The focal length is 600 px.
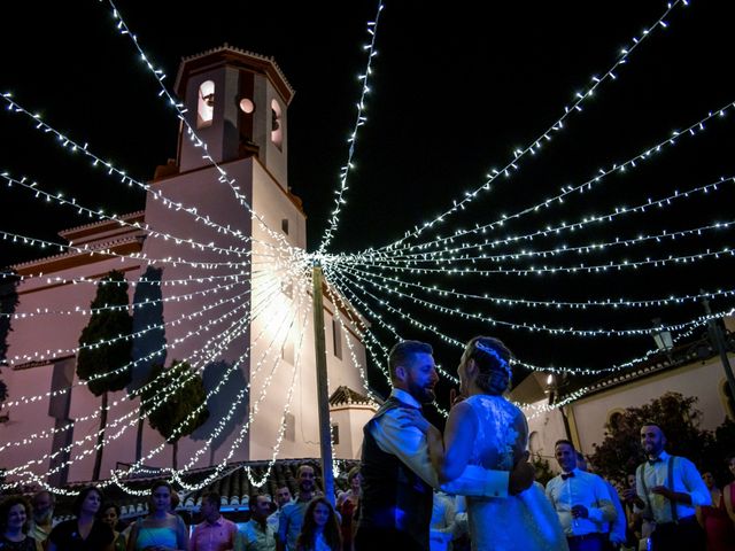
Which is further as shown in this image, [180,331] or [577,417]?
[577,417]

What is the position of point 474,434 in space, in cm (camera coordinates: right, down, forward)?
(43, 63, 239)

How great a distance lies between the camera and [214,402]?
17.2 m

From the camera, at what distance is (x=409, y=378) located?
286cm

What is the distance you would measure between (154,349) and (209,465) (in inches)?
174

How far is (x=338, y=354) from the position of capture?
26312 mm

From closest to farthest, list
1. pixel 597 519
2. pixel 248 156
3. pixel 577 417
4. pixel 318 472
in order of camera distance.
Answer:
pixel 597 519, pixel 318 472, pixel 248 156, pixel 577 417

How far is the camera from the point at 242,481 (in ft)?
48.3

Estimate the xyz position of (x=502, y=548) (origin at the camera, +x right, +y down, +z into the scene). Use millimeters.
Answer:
(518, 1047, 2309)

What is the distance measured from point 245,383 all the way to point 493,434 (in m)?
15.4

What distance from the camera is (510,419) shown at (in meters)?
2.58

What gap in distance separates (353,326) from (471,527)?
26.8 metres

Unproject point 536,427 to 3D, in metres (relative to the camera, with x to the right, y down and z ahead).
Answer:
(7.73, 6.95, 27.45)

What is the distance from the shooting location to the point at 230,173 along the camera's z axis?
65.6ft

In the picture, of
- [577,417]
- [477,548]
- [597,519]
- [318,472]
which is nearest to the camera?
[477,548]

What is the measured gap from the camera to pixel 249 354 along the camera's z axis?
57.1 ft

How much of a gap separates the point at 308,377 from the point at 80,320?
8.23 metres

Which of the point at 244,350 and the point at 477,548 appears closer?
the point at 477,548

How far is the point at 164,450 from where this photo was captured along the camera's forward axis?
16719 mm

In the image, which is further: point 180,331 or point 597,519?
point 180,331

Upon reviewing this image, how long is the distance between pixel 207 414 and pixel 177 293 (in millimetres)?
4390

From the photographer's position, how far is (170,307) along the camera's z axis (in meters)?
19.2

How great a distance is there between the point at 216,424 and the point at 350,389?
9215mm
